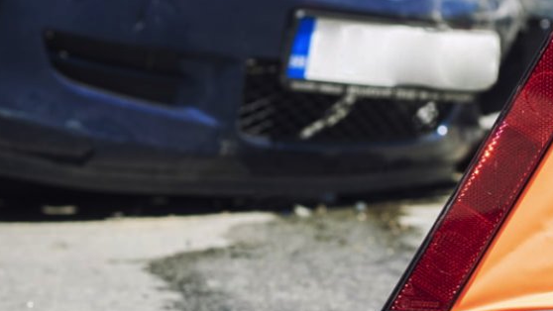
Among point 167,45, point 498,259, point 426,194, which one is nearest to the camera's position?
point 498,259

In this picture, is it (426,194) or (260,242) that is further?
(426,194)

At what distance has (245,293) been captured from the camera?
3.12 meters

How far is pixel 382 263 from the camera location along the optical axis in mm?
3451

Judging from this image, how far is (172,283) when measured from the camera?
10.6ft

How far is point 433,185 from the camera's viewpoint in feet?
15.8

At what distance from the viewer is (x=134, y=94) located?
12.1ft

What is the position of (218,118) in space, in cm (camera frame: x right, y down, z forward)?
(-15, -10, 374)

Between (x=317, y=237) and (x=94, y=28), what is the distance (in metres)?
0.81

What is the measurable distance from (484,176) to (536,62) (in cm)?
16

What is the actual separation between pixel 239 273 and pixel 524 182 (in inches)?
61.9

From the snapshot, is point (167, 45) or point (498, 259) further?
point (167, 45)

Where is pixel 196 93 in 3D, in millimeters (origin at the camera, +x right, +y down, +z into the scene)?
(-206, -161, 3714)

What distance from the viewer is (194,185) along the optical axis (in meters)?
3.85

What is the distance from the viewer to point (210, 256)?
353 centimetres

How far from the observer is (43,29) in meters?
3.57

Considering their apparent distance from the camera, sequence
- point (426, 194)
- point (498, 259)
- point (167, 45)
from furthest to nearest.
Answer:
point (426, 194)
point (167, 45)
point (498, 259)

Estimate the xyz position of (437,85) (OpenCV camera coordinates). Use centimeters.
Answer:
(46, -20, 402)

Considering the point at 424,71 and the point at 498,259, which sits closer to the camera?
the point at 498,259

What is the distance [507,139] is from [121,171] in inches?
81.1

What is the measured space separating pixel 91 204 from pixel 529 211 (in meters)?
2.67

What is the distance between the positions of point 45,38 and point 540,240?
2004mm

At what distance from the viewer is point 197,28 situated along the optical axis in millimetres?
3628
